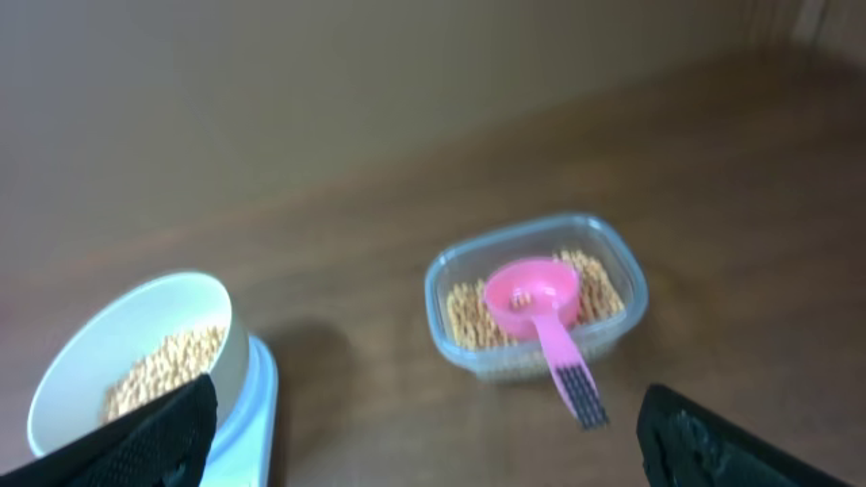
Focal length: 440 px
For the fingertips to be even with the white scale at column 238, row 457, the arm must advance 0.17m.
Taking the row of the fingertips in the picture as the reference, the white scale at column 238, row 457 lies below it.
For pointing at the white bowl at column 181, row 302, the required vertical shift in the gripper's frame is down.
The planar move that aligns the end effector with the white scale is 0.15m left and 0.23m down.
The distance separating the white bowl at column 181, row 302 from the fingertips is 0.40m.
